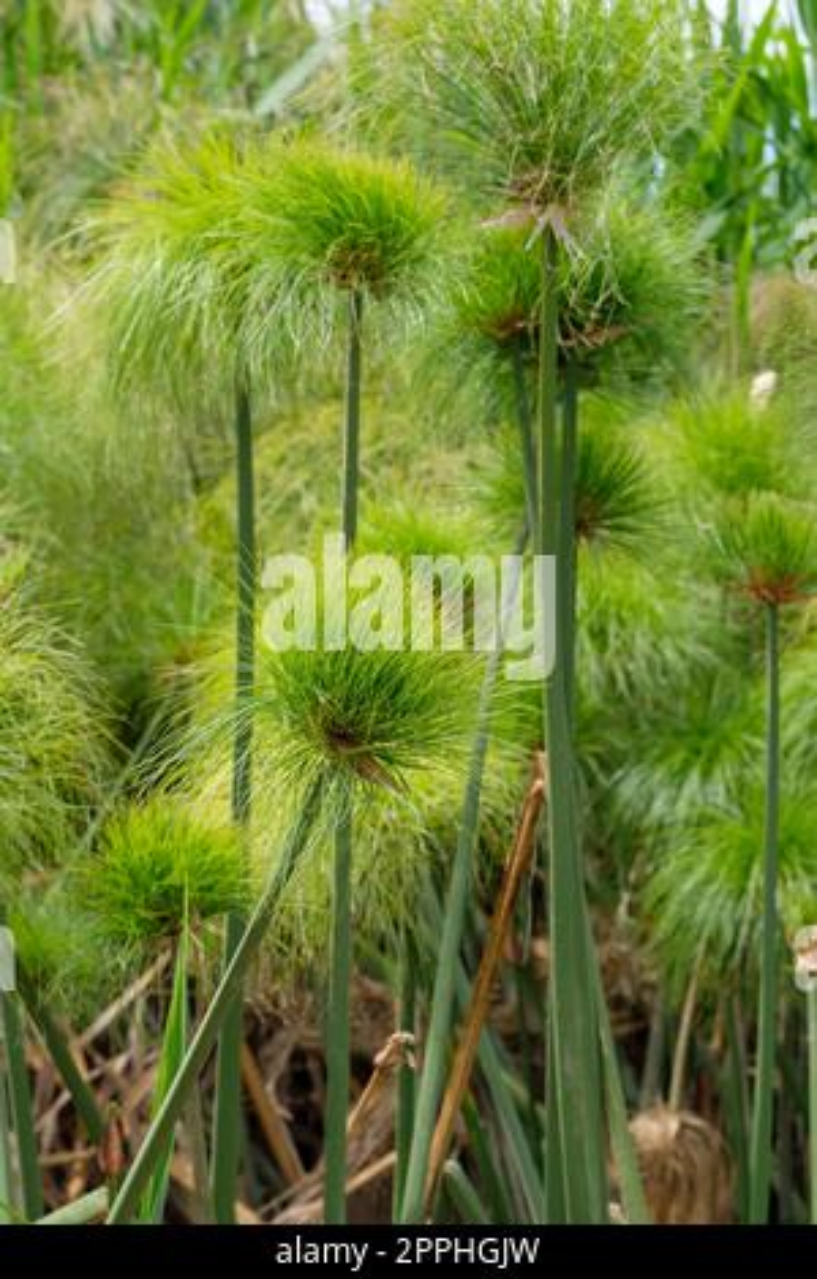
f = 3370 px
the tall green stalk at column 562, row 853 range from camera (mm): 4022
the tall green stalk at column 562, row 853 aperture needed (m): 0.029
